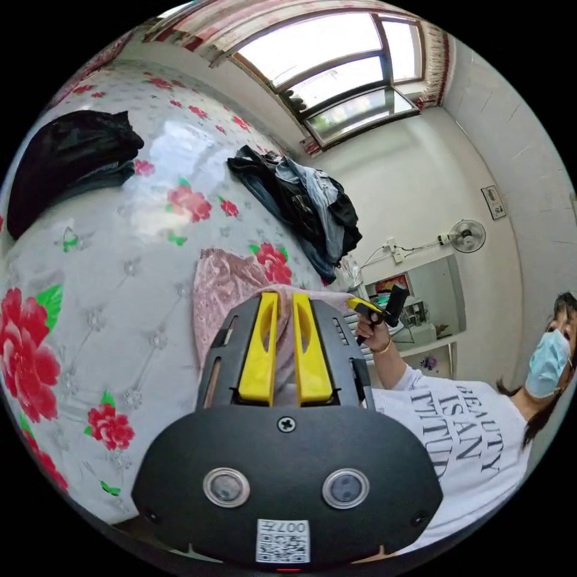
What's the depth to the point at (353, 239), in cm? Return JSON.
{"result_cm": 115}
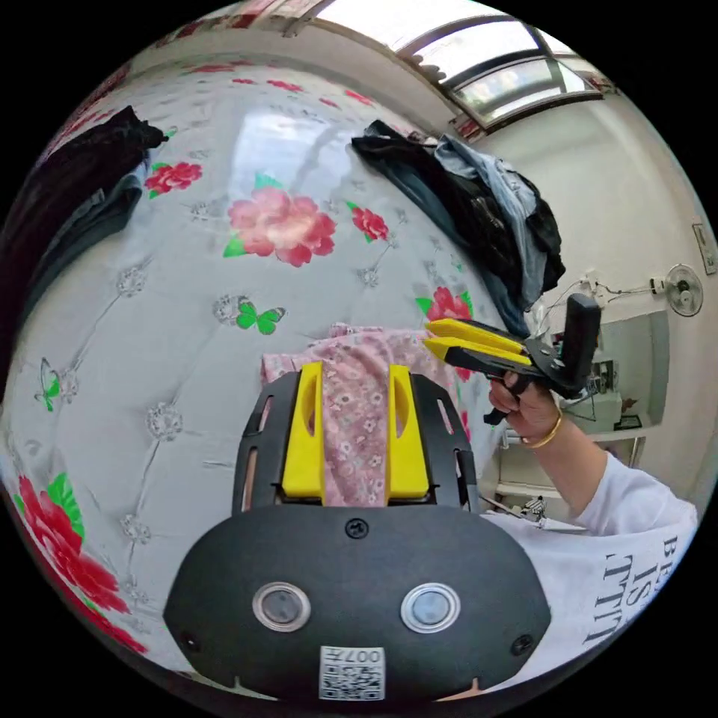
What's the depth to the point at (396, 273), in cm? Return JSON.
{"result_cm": 33}
